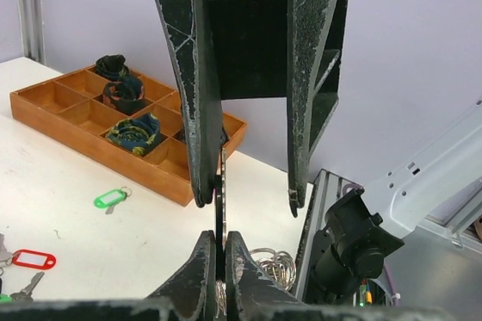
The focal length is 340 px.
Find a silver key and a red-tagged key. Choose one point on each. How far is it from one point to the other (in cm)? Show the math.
Silver key: pixel (1, 259), depth ≈ 38.3 cm
Red-tagged key: pixel (31, 259), depth ≈ 39.5 cm
Offset in the image plane ≈ 2.8 cm
Depth offset = 39.5 − 38.3 = 1.2 cm
Total distance = √(offset in the image plane² + depth offset²) = √(2.8² + 1.2²) = 3.0 cm
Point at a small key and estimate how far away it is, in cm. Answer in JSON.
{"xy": [24, 292], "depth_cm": 36.3}
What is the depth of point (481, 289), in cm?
58.7
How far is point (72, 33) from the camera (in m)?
0.753
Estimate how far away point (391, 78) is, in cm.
59.9
